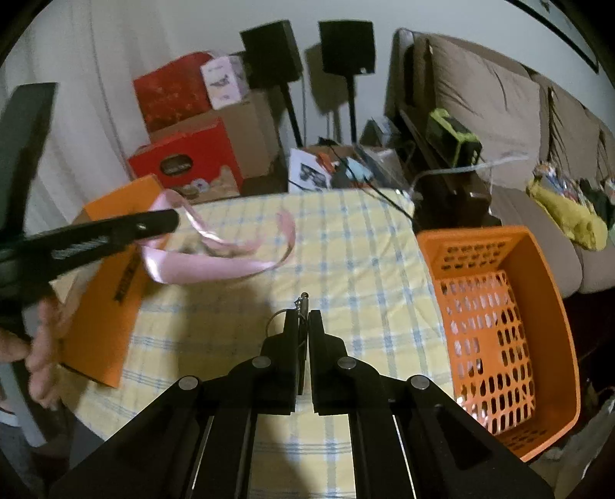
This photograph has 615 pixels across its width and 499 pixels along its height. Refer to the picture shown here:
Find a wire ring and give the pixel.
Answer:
[304,301]

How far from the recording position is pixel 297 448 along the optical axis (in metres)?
0.139

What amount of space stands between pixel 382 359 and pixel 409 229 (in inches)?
6.51

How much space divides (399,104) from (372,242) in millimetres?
836

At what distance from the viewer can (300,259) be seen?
0.891 ft

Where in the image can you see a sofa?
[500,100]

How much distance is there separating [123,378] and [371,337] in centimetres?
28.2

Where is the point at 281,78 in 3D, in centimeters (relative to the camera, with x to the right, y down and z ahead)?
(-7.5, -52.8, 58.5)

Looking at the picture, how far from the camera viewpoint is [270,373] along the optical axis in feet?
0.244

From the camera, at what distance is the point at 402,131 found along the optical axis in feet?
2.373

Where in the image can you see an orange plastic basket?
(538, 253)

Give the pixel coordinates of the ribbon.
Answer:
[215, 269]

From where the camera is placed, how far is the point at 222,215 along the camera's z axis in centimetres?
34.5

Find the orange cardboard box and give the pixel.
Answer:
[107, 315]

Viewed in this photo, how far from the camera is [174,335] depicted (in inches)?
8.67

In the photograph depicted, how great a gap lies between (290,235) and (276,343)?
214 mm

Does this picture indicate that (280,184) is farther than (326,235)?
Yes

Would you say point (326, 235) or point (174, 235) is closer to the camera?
point (326, 235)

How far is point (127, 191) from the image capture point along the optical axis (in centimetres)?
30.4

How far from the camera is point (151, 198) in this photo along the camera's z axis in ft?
1.037

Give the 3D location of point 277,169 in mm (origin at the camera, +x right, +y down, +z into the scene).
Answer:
(-98, -268, 757)

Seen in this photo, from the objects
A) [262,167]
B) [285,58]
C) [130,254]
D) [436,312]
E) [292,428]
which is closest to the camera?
[292,428]
